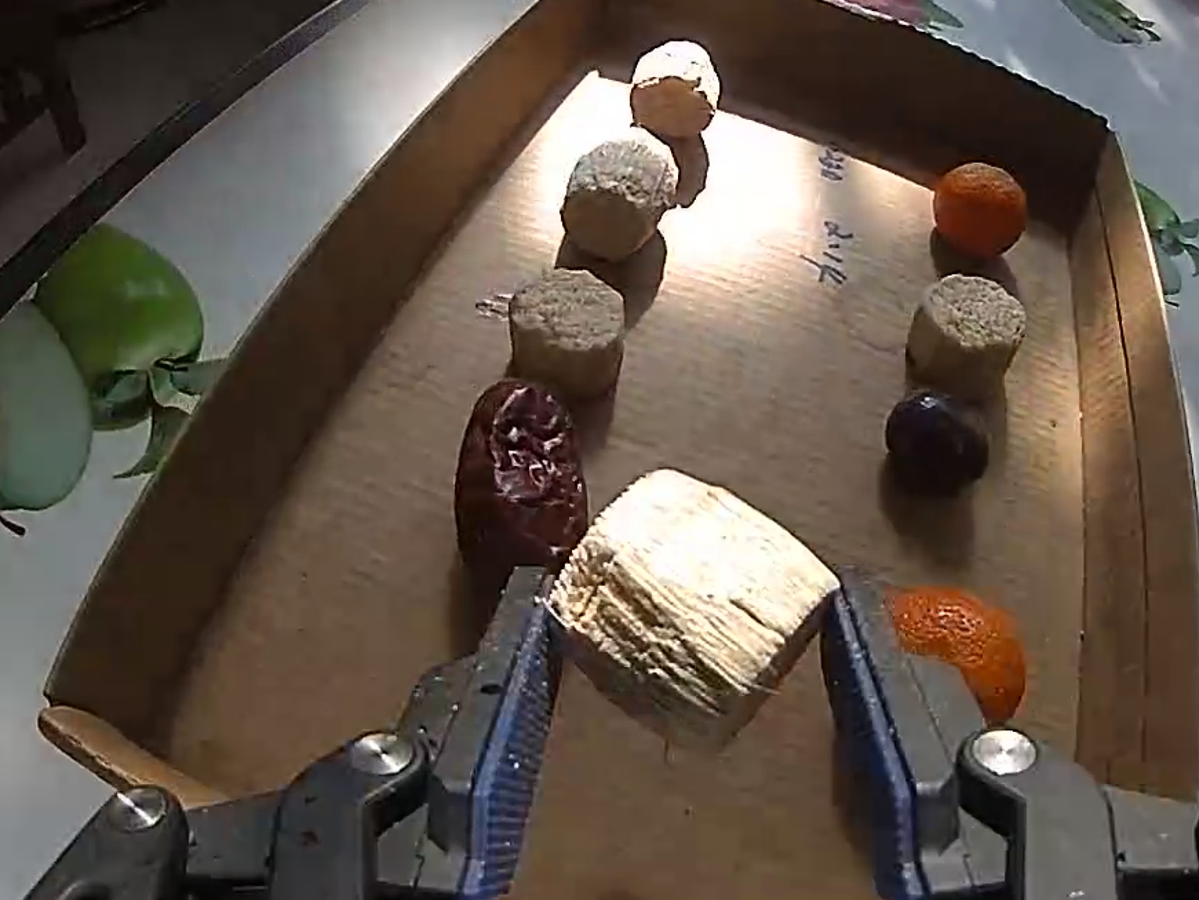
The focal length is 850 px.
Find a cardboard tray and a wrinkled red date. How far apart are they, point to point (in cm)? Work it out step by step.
Cardboard tray: pixel (270, 605), depth ~ 15.2 cm
Wrinkled red date: pixel (516, 494), depth ~ 15.4 cm
Gap across the image ~ 5.9 cm
Depth gap = 15.4 - 15.2 = 0.2 cm
Total distance = sqrt(gap across the image**2 + depth gap**2) = sqrt(5.9**2 + 0.2**2) = 5.9 cm
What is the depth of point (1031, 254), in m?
0.276
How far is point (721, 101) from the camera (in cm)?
28.4
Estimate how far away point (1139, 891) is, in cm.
6.3
